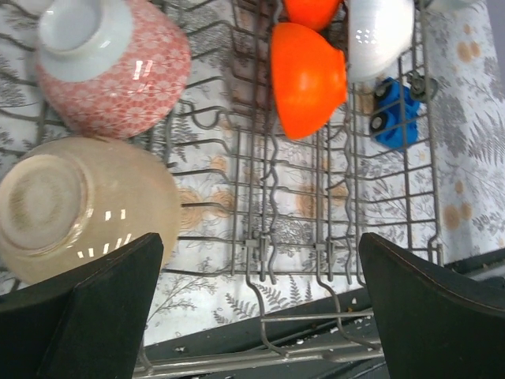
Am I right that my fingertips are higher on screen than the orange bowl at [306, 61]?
No.
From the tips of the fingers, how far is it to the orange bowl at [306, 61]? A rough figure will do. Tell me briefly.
About 197 millimetres straight-line.
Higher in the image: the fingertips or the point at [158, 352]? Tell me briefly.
In the image, the fingertips appear higher than the point at [158, 352].
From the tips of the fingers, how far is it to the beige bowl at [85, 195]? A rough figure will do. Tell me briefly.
About 106 millimetres straight-line.
